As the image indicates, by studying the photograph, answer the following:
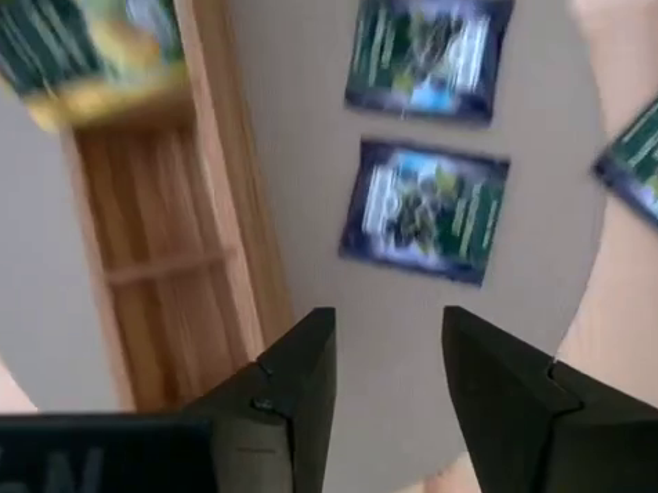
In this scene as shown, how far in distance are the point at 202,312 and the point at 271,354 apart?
0.181 m

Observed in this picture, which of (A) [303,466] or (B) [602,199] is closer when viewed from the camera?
(A) [303,466]

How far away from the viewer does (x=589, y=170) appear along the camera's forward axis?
213 mm

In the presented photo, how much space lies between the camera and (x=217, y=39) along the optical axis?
220mm

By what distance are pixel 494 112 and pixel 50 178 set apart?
10.05 inches

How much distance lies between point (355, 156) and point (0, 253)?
22.5cm

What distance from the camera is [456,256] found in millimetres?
223

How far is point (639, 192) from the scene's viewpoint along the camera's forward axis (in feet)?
0.676

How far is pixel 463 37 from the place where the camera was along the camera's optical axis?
0.715 feet

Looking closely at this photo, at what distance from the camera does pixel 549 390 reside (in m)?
0.063

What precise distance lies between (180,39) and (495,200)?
17.2 centimetres

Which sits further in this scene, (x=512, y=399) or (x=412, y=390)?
(x=412, y=390)

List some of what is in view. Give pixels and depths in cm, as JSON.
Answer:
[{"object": "wooden tray", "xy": [161, 235], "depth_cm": 25.0}]

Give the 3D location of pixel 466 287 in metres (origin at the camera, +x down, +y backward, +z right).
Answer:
(0.021, -0.225, 0.070)

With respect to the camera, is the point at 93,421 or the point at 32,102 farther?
the point at 32,102

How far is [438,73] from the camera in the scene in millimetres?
221

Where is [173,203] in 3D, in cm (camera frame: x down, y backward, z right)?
(-2.4, -25.0, -8.5)

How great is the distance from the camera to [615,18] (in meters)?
0.209
